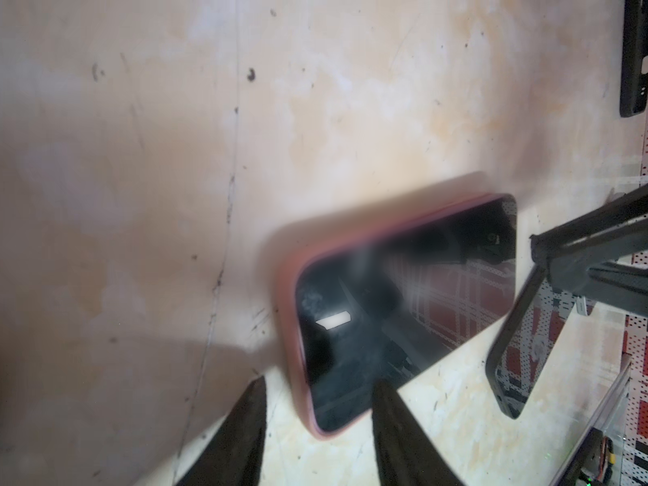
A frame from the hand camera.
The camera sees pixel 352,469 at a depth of 13.7 centimetres.
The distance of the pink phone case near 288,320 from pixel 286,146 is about 5.9 centimetres.
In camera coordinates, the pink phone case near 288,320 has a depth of 10.0 centimetres.
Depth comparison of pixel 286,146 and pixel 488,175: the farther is pixel 488,175.
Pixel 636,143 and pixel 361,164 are 51.0 centimetres apart.
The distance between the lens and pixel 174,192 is 8.1 centimetres.
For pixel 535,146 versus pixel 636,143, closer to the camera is pixel 535,146.
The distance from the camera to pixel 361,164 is 11.7 centimetres.
